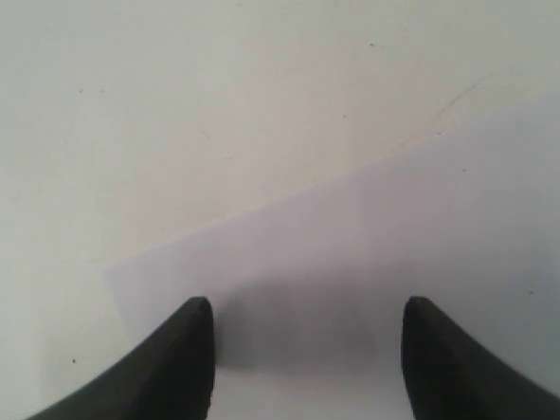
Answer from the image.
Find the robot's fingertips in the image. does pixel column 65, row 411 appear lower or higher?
Lower
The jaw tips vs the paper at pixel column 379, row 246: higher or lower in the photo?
Lower
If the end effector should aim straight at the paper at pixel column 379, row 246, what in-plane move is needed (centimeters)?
Right: 2 cm; up: 1 cm
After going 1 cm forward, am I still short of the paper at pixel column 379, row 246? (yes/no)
Yes
